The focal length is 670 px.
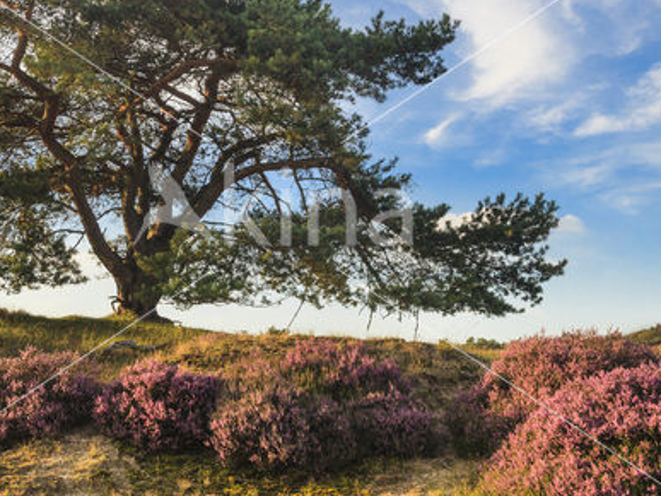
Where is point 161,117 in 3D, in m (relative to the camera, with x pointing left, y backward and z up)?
(5.02, -19.43, 3.87)

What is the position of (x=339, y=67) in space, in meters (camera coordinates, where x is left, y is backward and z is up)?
(-0.20, -16.65, 4.51)

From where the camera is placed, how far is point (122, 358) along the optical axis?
12987 millimetres

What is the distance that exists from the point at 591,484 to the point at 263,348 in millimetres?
6490

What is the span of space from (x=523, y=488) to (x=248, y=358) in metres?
5.23

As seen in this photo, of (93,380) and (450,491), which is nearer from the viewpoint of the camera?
(450,491)

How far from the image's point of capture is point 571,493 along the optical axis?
6.38m

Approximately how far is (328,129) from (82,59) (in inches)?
243

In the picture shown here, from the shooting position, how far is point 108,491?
23.6 ft

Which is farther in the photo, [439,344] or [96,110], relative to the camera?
[96,110]

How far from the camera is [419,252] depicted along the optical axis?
17226 millimetres

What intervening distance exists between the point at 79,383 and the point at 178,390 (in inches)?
62.2

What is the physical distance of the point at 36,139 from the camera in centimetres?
1905

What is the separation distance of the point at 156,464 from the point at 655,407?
540 centimetres

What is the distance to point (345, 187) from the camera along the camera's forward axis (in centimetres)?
1790

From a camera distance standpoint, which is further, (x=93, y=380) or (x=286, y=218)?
(x=286, y=218)

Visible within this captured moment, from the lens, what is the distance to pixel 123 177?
65.4 feet

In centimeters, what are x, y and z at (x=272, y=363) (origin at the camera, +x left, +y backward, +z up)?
(90, -1035, -175)

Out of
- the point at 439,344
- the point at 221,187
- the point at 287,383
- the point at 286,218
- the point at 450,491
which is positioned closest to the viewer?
the point at 450,491

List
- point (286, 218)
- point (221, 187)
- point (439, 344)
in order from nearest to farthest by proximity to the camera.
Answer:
point (439, 344)
point (286, 218)
point (221, 187)

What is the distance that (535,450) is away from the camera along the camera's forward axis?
23.1 feet

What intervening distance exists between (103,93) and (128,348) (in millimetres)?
6229

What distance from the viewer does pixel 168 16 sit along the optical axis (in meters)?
15.8
